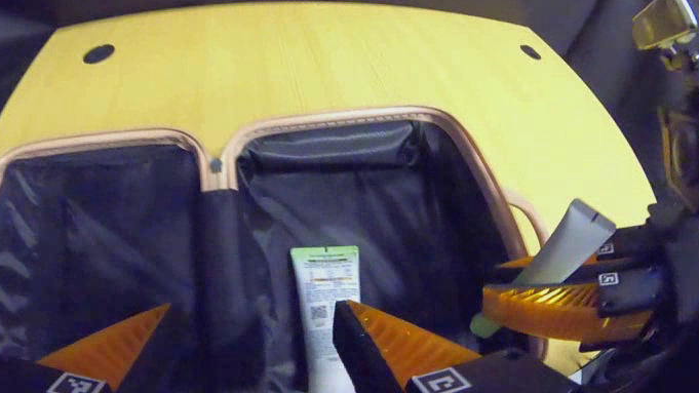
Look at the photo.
Input: How far from the camera would you say the suitcase seen at [90, 140] is?
Output: 22.3 cm
Input: please estimate depth for the point at [137, 281]
Output: 22.1 cm
Input: Give me the range from the camera to the point at [280, 356].
Output: 23.1 cm
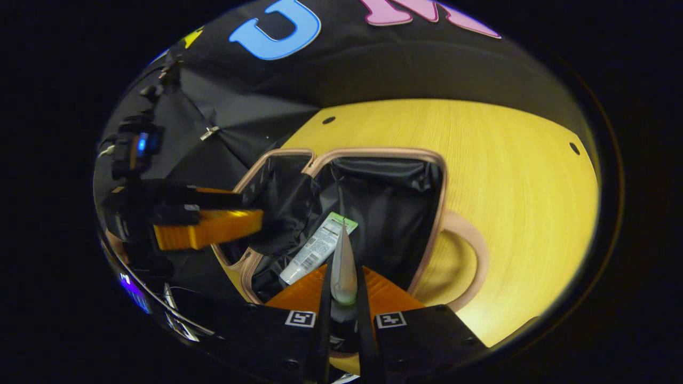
Input: How far from the camera would you say the point at [295, 200] is?
Output: 27.1 cm
Input: please estimate depth for the suitcase seen at [373, 153]
Output: 25.6 cm
Input: Give me the range from the camera to the point at [371, 182].
Output: 28.3 cm
